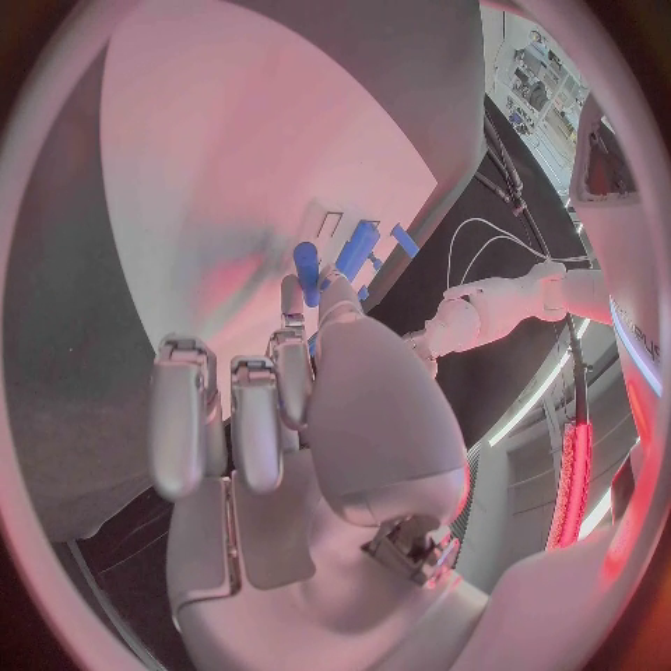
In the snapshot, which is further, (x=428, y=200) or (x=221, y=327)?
(x=428, y=200)

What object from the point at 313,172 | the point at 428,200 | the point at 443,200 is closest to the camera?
the point at 313,172

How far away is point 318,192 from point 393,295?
761mm

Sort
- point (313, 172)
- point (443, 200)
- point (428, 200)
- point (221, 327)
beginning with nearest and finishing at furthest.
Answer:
point (313, 172) < point (221, 327) < point (428, 200) < point (443, 200)

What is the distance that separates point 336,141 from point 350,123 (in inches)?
0.51

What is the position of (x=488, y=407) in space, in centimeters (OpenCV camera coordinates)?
(89.5, 32.7, 80.7)

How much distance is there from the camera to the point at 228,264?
9.9 centimetres

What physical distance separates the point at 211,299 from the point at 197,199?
0.057 meters

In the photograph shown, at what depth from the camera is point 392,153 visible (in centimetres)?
12.7

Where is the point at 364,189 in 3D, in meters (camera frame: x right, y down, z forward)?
(0.030, -0.097, 0.140)

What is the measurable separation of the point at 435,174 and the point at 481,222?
515 millimetres

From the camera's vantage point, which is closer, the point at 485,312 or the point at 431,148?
the point at 431,148

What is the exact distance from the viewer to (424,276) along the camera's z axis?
701mm

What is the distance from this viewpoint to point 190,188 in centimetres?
5.6

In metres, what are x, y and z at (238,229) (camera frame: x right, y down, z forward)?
(-0.048, -0.044, 0.088)

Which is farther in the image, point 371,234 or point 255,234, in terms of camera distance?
point 371,234

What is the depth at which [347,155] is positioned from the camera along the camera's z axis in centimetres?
10.2

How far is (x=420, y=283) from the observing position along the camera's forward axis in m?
0.721

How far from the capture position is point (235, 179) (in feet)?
0.224

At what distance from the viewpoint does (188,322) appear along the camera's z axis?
10.2cm

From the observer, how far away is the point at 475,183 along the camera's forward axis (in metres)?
0.472

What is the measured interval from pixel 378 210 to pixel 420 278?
62.9cm
